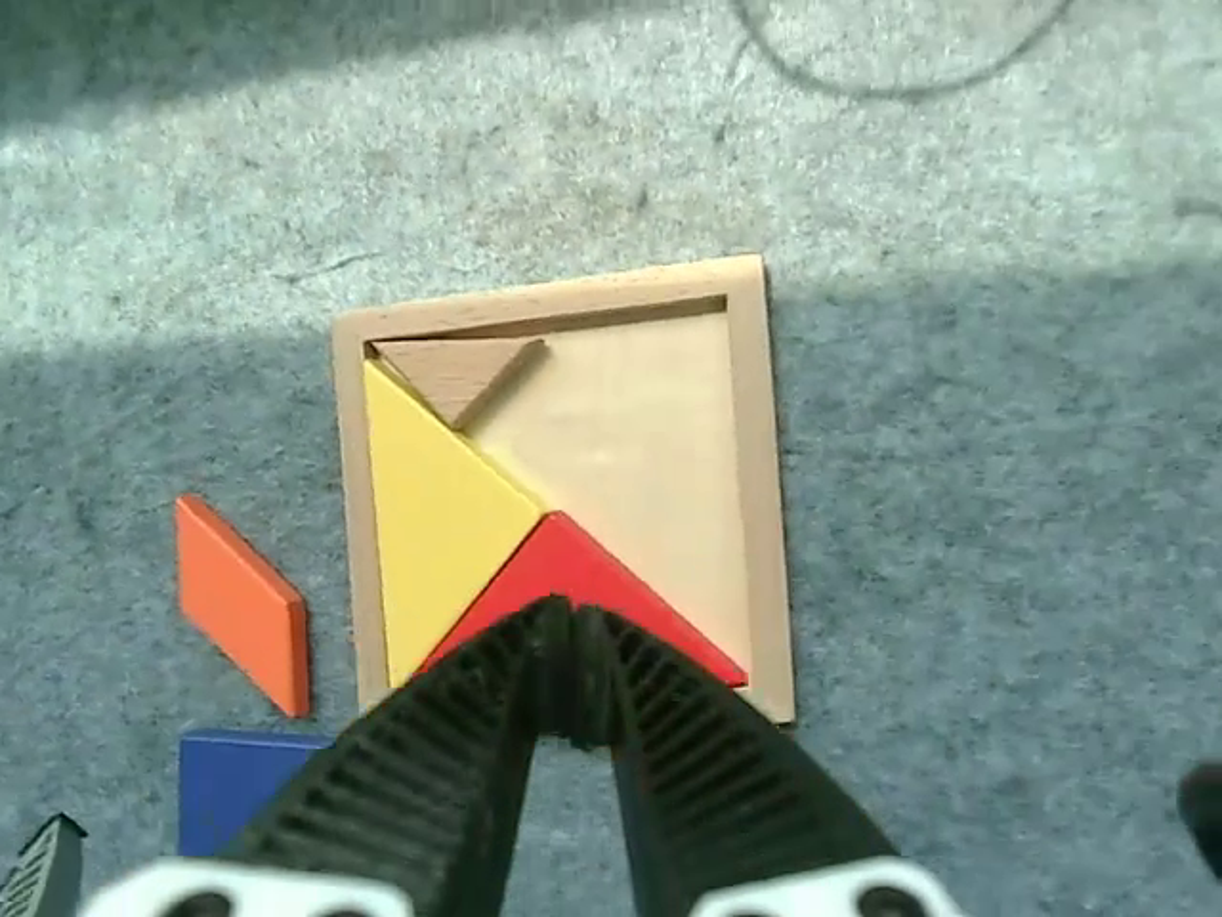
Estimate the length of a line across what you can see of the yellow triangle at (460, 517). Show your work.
True span ≈ 4.8 cm
Endpoints: (377, 524), (541, 512)
Apparent span = √((541 - 377)² + (524 - 512)²) = 164 px
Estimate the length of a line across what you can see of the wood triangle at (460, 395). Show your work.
True span ≈ 2.4 cm
Endpoints: (460, 341), (461, 429)
Apparent span = √((461 - 460)² + (429 - 341)²) = 88 px
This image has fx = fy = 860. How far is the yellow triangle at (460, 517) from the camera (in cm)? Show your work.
Distance from the camera = focal length × true span / apparent span = 860 × 4.8 / 164 = 25.2 cm
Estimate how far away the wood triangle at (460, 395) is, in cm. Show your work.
Distance from the camera = focal length × true span / apparent span = 860 × 2.4 / 88 = 23.5 cm
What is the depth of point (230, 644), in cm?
25.0
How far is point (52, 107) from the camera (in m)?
0.273
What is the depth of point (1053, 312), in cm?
21.4
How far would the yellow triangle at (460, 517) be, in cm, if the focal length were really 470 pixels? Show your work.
Distance from the camera = focal length × true span / apparent span = 470 × 4.8 / 164 = 13.8 cm
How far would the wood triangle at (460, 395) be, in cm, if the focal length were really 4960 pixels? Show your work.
Distance from the camera = focal length × true span / apparent span = 4960 × 2.4 / 88 = 135.3 cm
